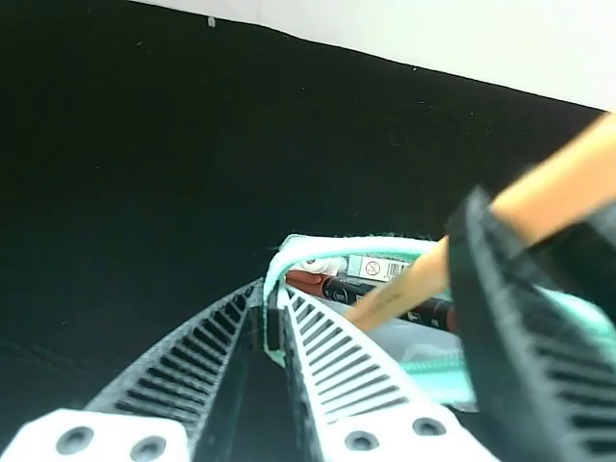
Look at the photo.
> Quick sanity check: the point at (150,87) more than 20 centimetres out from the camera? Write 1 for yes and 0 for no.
1
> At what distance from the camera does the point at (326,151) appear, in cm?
Approx. 28.2 centimetres
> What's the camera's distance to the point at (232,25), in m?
Approx. 0.288 metres
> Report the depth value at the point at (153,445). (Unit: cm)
Approx. 7.4 centimetres
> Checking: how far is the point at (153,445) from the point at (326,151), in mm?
Approx. 230 millimetres
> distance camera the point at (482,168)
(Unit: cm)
Approx. 29.2 centimetres
